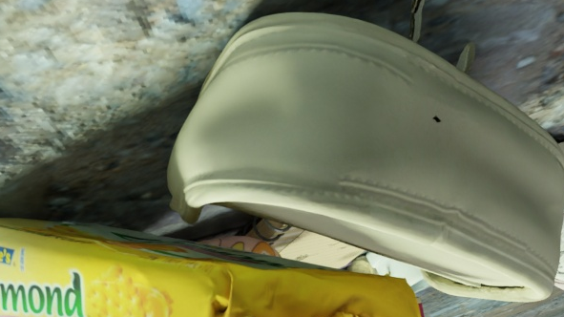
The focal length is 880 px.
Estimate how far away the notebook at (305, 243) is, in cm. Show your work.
Endpoints: (248, 229), (352, 262)
Physical size ~ 8.8 cm
Size in pixels = sqrt((352 - 248)**2 + (262 - 229)**2) = 109 px
Distance from the camera = focal length * physical size / size in pixels = 880 * 8.8 / 109 = 71.0 cm
